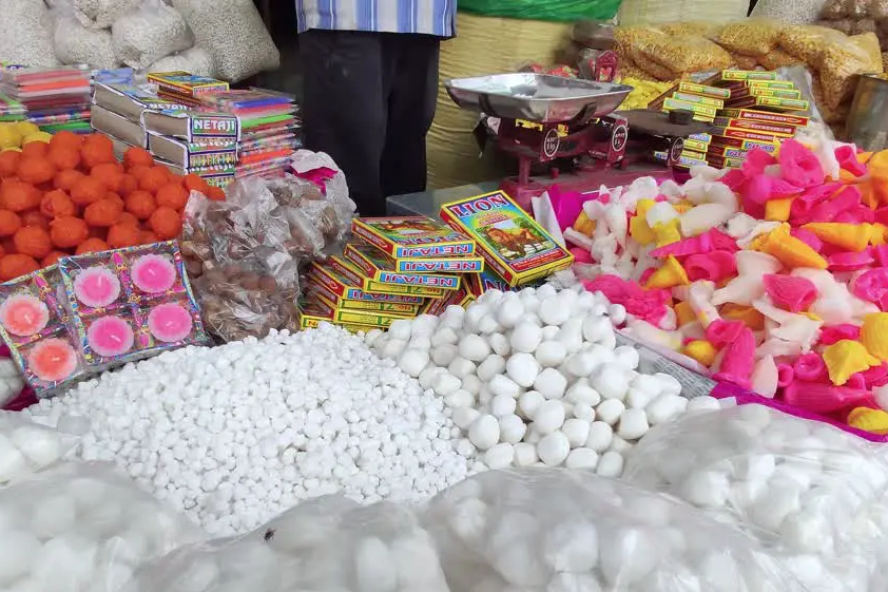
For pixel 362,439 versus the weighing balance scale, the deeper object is the weighing balance scale.
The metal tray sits 160 centimeters from the camera.
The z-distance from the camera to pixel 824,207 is 136 centimeters.
